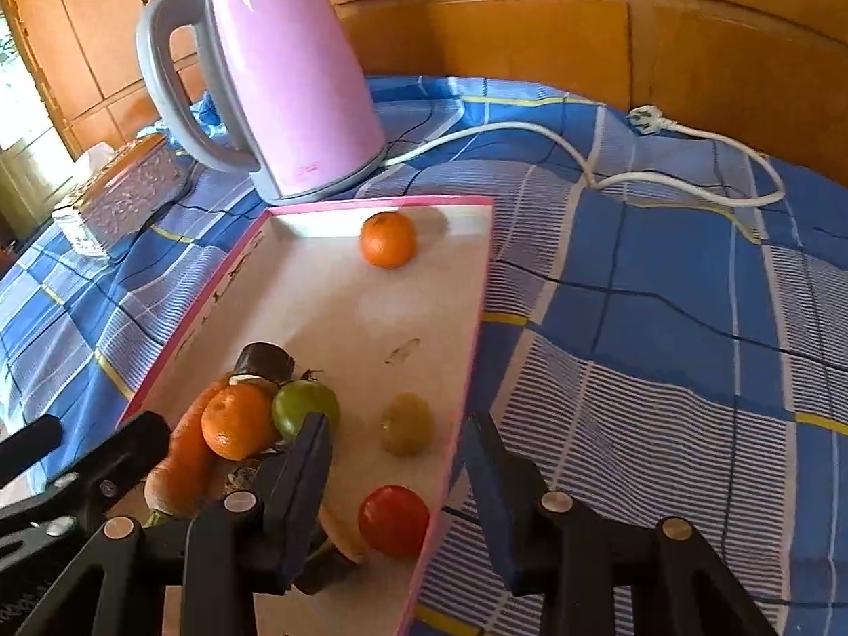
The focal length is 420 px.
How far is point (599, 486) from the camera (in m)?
0.16
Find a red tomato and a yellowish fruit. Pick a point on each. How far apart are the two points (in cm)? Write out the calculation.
Red tomato: at (393, 519), depth ≈ 14.6 cm
Yellowish fruit: at (406, 424), depth ≈ 17.7 cm
Offset across the image ≈ 3.1 cm
Depth offset = 17.7 - 14.6 = 3.1 cm
Total distance = √(offset across the image² + depth offset²) = √(3.1² + 3.1²) = 4.4 cm
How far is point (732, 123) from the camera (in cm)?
30.1
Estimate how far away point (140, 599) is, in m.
0.05
